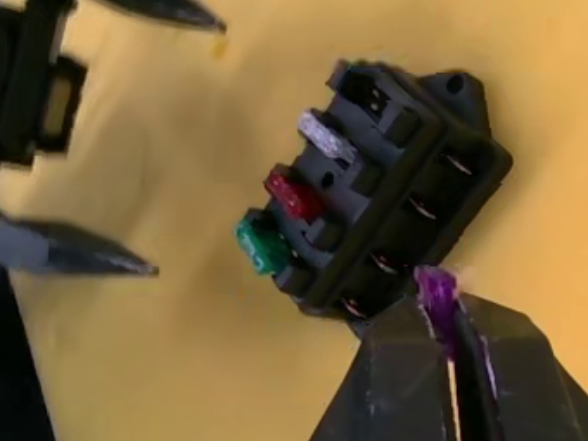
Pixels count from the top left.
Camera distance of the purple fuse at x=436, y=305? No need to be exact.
9 cm
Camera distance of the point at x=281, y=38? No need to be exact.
26 cm
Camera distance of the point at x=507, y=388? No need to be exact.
7 cm
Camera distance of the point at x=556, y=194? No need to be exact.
16 cm
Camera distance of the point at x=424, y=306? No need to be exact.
9 cm
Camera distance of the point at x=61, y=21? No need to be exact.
25 cm
